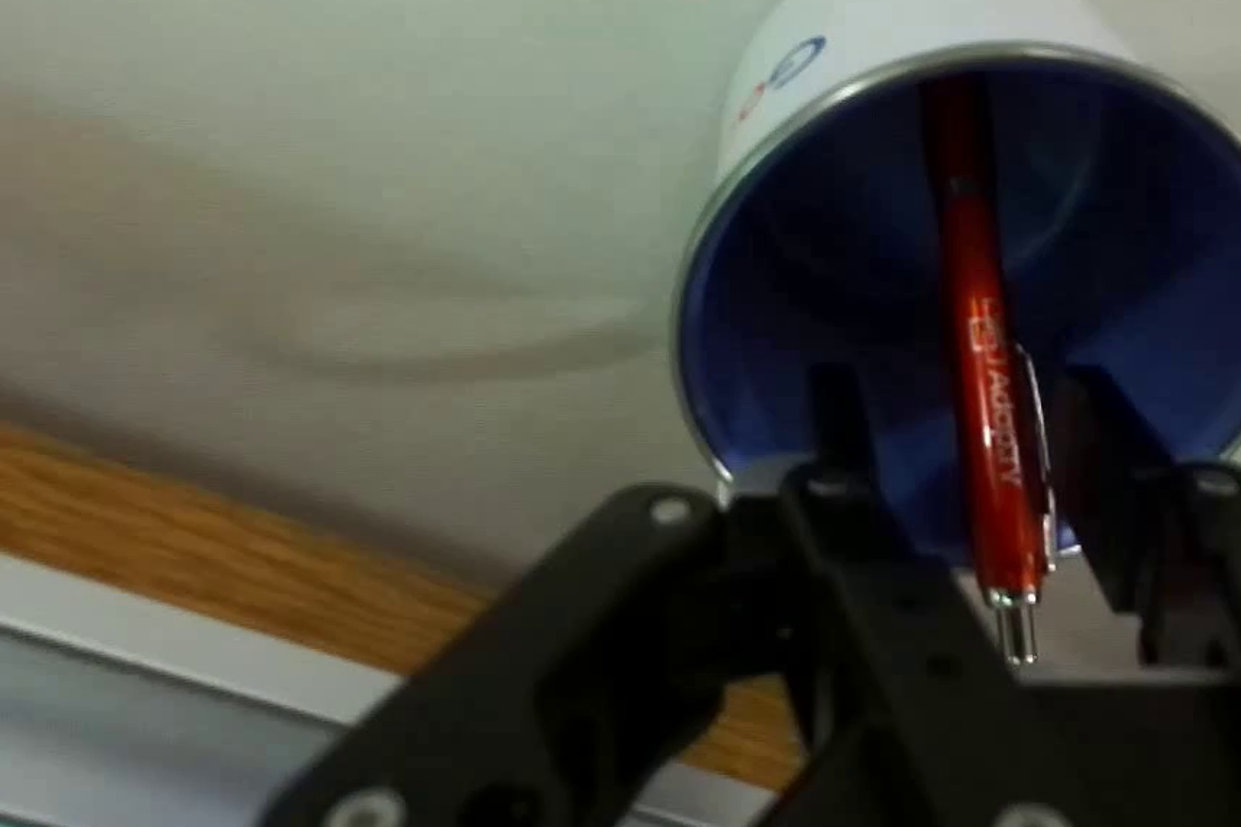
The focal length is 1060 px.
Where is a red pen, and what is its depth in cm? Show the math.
Pixel: (988, 368)
Opposite edges: (952, 375), (1021, 365)
Span in pixels = √((1021 − 952)² + (375 − 365)²) = 70 px
Actual span ≈ 1.1 cm
Depth = focal length × actual span ÷ span in pixels = 1060 × 1.1 ÷ 70 = 16.7 cm
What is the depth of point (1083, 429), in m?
0.153
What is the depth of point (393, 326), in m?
0.258
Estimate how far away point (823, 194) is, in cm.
22.8
